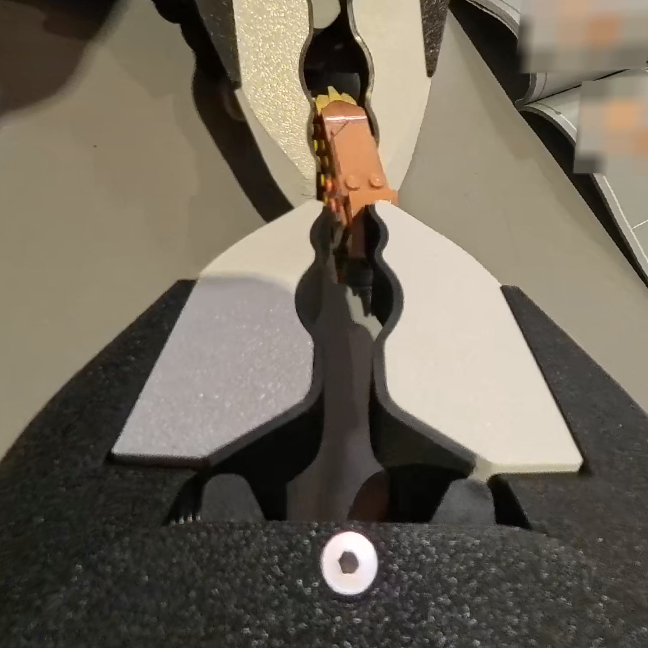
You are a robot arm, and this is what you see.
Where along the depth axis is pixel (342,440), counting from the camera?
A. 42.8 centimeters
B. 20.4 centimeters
B
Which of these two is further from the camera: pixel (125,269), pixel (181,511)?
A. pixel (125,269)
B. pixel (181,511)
A
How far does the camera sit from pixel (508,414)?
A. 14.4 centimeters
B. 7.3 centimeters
B
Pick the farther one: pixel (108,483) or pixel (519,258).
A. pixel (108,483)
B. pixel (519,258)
B
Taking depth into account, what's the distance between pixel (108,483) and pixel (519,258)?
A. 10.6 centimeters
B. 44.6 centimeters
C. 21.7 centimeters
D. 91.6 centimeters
C
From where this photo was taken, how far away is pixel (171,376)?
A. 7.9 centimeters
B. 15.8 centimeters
A
